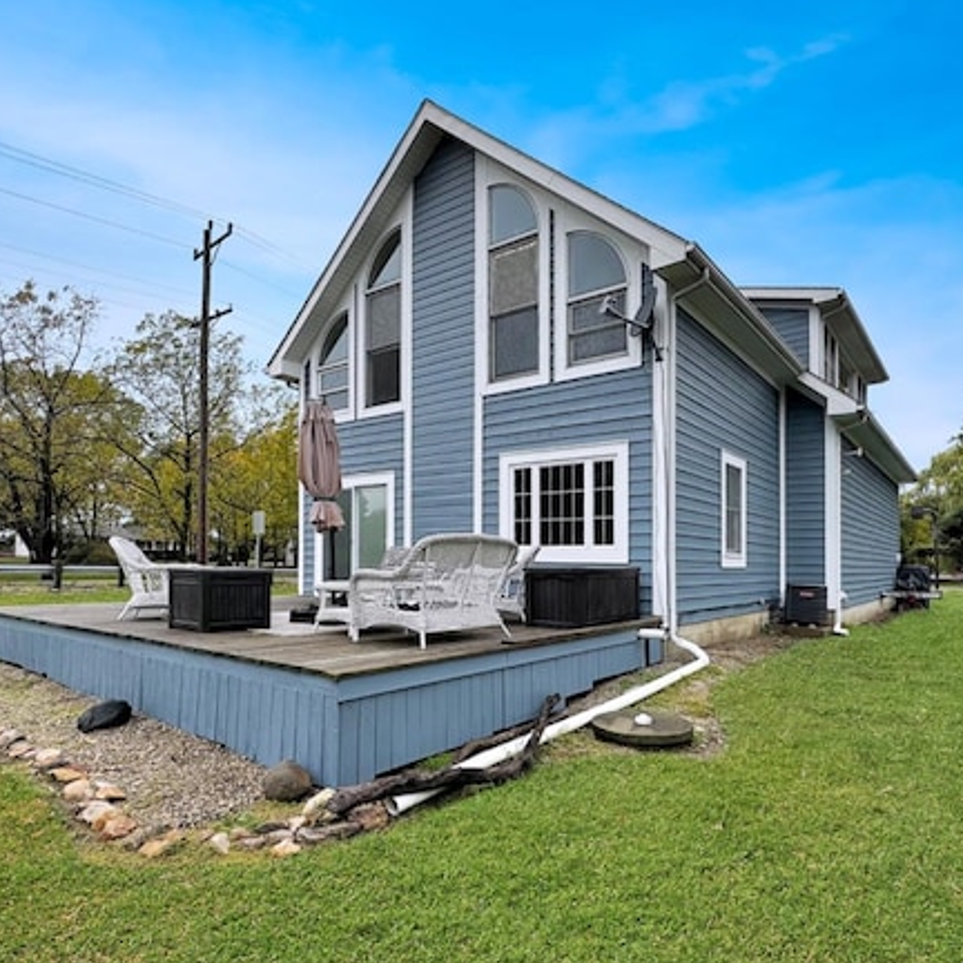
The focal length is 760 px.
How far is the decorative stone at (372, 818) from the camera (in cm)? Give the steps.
Edge pixels: (348, 821), (388, 809)
Actual size ≈ 20.6 cm
Size in the image = √((388 - 348)² + (821 - 809)²) = 42 px
Depth = focal length × actual size / size in the image = 760 × 20.6 / 42 = 372.8 cm
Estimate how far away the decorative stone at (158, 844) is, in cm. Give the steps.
Edge pixels: (139, 853), (184, 834)
Actual size ≈ 22.1 cm
Size in the image = √((184 - 139)² + (853 - 834)²) = 49 px
Depth = focal length × actual size / size in the image = 760 × 22.1 / 49 = 342.8 cm
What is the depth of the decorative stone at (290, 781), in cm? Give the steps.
Edge pixels: (261, 784), (314, 784)
Actual size ≈ 28.2 cm
Size in the image = 314 - 261 = 53 px
Depth = focal length × actual size / size in the image = 760 × 28.2 / 53 = 404.4 cm
